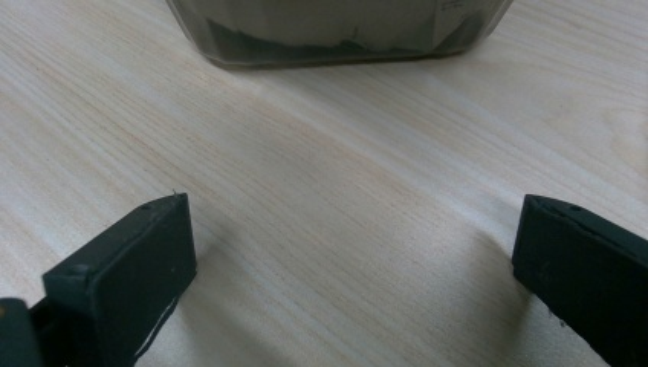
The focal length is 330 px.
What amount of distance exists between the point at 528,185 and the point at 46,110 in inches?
6.75

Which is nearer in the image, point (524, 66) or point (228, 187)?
point (228, 187)

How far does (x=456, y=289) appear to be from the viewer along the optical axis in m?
0.09

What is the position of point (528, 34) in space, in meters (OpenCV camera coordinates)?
(0.087, -0.064, 0.141)

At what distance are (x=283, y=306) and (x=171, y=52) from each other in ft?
0.36

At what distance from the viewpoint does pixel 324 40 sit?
0.388 feet

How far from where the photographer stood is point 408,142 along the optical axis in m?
0.12

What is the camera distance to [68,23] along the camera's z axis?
0.14m

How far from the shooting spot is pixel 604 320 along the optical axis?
6.5cm

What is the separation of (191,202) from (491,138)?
0.341 ft

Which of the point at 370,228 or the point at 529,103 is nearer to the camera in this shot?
the point at 370,228

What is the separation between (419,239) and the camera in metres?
0.10

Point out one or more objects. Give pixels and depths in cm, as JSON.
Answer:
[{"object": "box", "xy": [336, 29], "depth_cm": 11.4}]

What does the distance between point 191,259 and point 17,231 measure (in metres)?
0.06

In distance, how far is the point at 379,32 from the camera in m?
0.12

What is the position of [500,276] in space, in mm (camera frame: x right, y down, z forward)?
(51, 27, 95)

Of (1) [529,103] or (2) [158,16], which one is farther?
(2) [158,16]

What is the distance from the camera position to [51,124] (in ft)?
0.39
